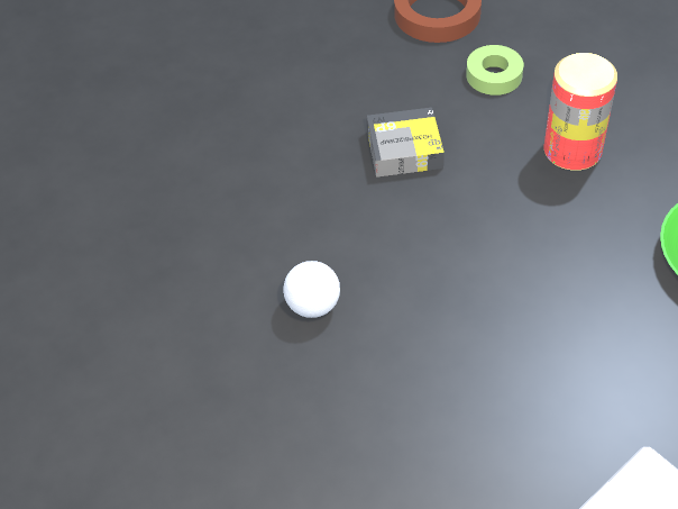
**Question:** What distance is there between the box @ (x=404, y=142) and pixel (x=202, y=462)? (in m) Leave out the unit.
**Answer:** 0.42

**Question:** From this vantage point, how far off is the box @ (x=404, y=142)? (in m) Leave out the unit.
**Answer:** 1.18

**Question:** What's the spatial distance between pixel (x=504, y=8) and pixel (x=300, y=165)? (in m) Leave out the unit.
**Answer:** 0.37

**Question:** Checking: how far is pixel (x=5, y=19) from my camera right now? (in m) Leave out the unit.
**Answer:** 1.39

**Question:** How much distance separates the camera from pixel (x=533, y=98)? (in m) Leave out the unit.
**Answer:** 1.25

**Question:** From pixel (x=533, y=98), how far is pixel (x=23, y=73)? (in m) Leave out the unit.
**Answer:** 0.63

**Question:** Which lies at the greater depth: pixel (x=202, y=462) or pixel (x=504, y=8)?
**Answer:** pixel (x=504, y=8)

**Question:** What's the depth of pixel (x=300, y=165) in this frame? (in m) Leave out the unit.
**Answer:** 1.20

